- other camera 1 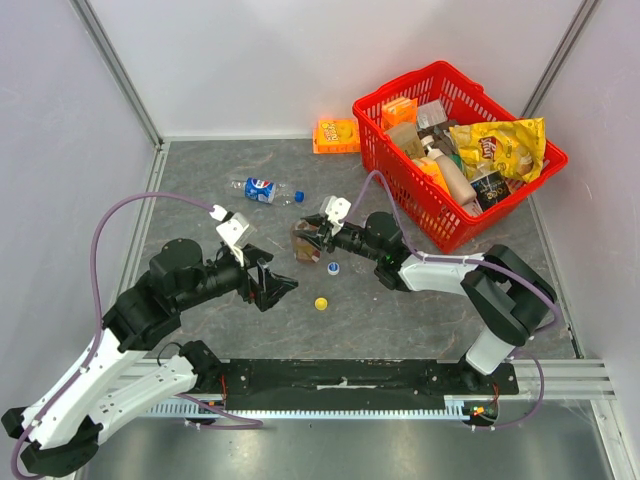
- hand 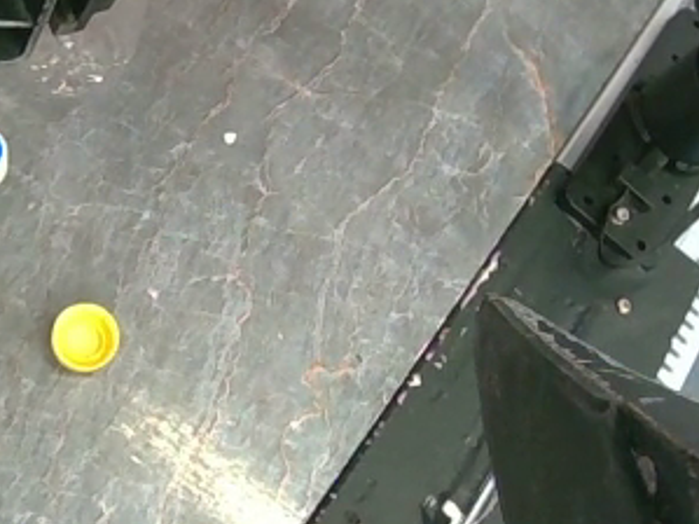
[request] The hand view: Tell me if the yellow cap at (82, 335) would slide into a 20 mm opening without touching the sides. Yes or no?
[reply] no
